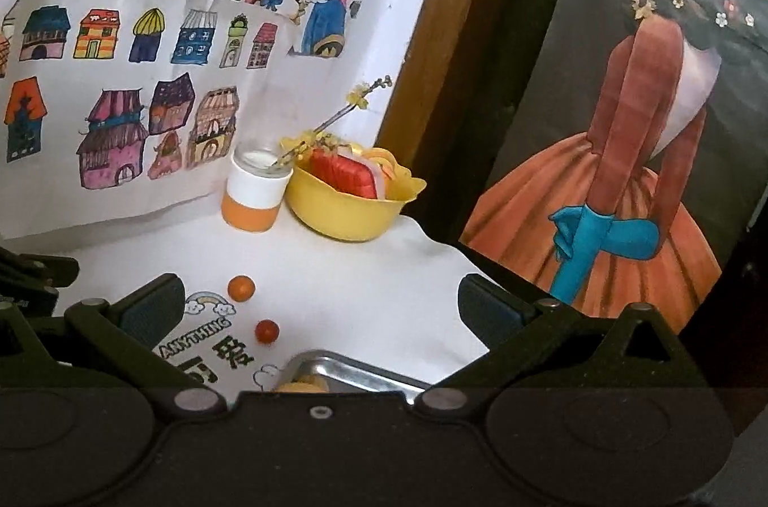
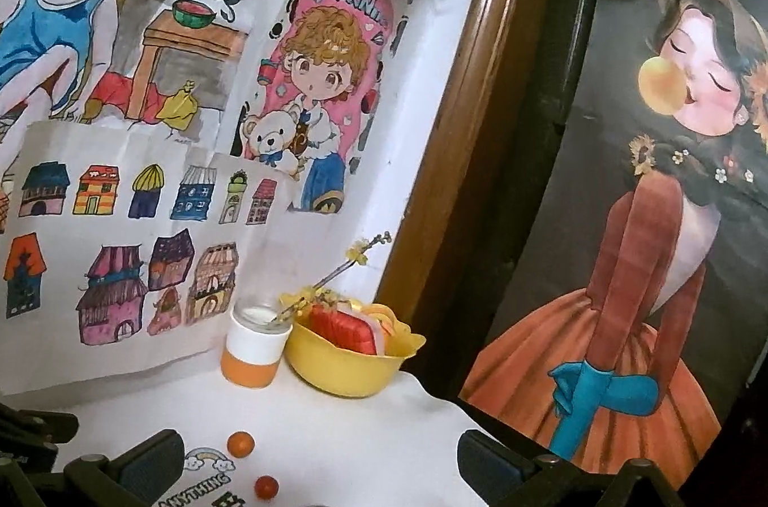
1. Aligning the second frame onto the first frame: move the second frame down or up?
up
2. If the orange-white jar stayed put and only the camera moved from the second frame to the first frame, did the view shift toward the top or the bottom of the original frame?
the bottom
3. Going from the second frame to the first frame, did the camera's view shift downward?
yes
